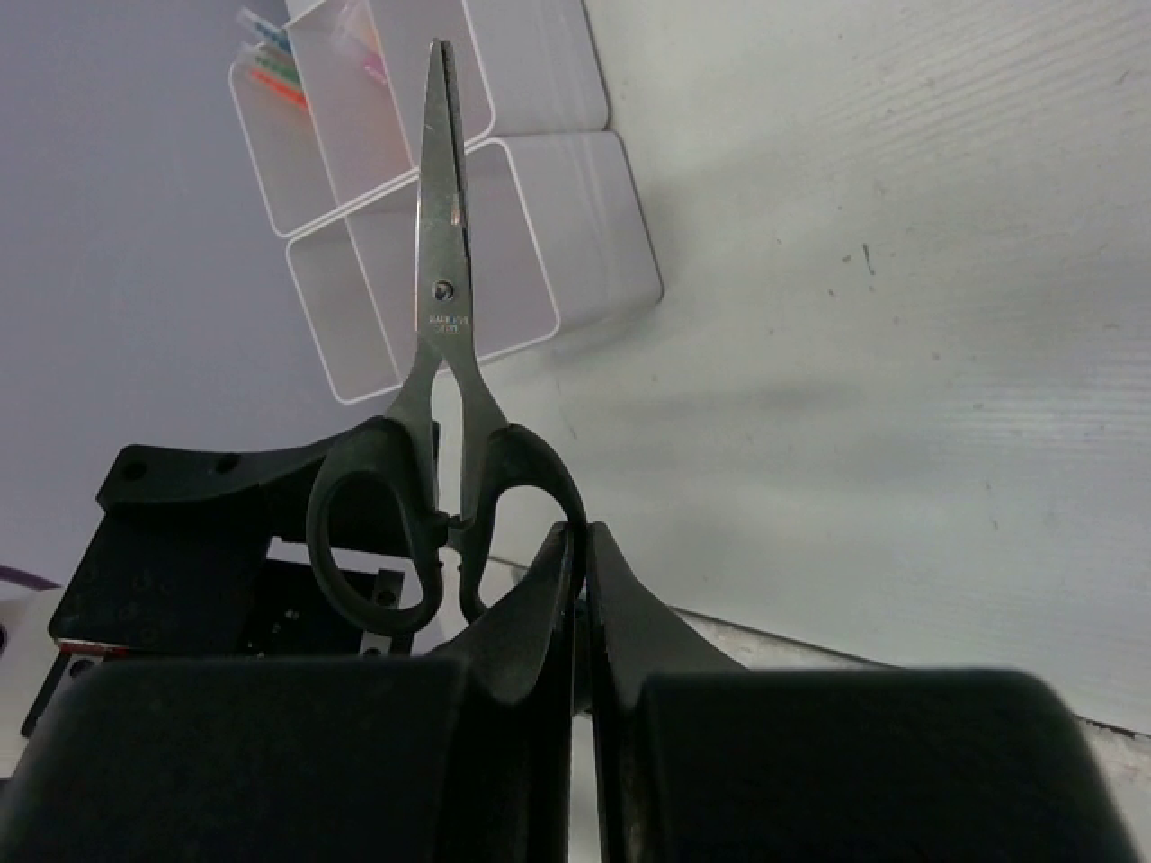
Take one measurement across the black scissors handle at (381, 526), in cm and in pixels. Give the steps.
Physical size: about 2.9 cm
Endpoints: (306, 526), (446, 526)
Size in the image = 446 - 306 = 140 px
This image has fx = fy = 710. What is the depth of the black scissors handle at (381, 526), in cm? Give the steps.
Distance = focal length * physical size / size in the image = 710 * 2.9 / 140 = 14.7 cm
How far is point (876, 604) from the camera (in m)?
0.32
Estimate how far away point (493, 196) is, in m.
0.36
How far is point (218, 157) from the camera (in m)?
0.62
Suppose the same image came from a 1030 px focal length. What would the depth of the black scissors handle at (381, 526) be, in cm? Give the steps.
Distance = focal length * physical size / size in the image = 1030 * 2.9 / 140 = 21.3 cm
